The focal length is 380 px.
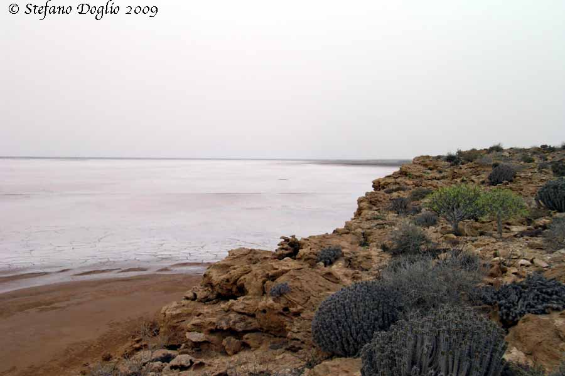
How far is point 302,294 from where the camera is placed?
579 cm

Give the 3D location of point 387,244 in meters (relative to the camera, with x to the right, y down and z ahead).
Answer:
(2.15, 1.16, 7.75)

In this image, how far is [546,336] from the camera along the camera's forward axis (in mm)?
3527

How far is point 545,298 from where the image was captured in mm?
4027

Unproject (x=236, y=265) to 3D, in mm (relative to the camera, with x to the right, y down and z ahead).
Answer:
(-905, 1541, 7547)

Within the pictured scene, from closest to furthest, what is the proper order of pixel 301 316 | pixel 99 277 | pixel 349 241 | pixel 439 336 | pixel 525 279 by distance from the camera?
pixel 439 336, pixel 525 279, pixel 301 316, pixel 349 241, pixel 99 277

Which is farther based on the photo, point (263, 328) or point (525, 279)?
point (263, 328)

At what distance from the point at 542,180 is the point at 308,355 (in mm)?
12645

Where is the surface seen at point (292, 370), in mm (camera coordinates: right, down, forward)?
(113, 2124, 4422)

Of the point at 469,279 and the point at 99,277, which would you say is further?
the point at 99,277

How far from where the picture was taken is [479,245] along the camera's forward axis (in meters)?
7.13

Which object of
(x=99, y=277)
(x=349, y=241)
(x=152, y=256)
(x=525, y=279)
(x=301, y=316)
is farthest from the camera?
(x=152, y=256)

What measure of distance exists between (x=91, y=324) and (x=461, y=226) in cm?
820

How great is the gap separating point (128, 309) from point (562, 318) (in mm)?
7847

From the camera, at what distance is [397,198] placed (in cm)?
1227

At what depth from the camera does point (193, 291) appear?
744 centimetres

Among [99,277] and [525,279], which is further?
[99,277]

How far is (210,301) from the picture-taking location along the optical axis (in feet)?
23.2

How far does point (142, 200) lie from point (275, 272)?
73.4ft

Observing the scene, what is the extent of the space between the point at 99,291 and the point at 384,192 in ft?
33.8

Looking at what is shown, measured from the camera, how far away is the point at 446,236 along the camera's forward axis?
7.88m

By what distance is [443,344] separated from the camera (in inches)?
119

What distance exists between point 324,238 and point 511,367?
209 inches
